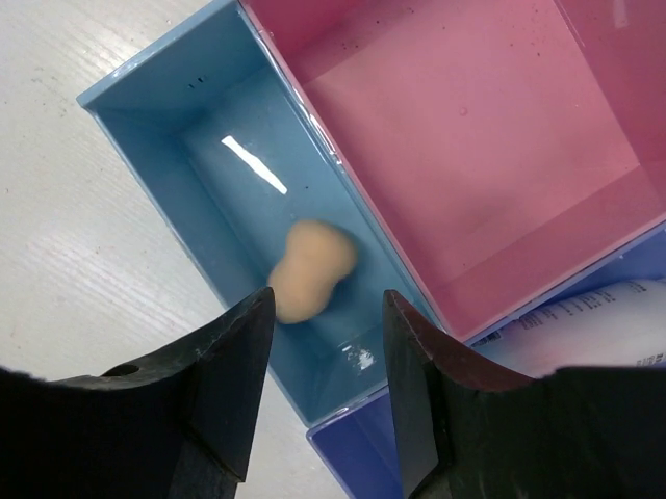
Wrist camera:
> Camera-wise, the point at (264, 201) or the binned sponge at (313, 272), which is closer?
binned sponge at (313, 272)
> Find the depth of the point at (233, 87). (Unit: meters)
0.219
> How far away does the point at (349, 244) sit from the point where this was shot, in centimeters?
21.9
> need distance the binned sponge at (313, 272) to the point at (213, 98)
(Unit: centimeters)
10.9
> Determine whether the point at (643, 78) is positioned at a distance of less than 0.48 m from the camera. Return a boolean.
True
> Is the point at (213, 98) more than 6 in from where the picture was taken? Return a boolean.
True
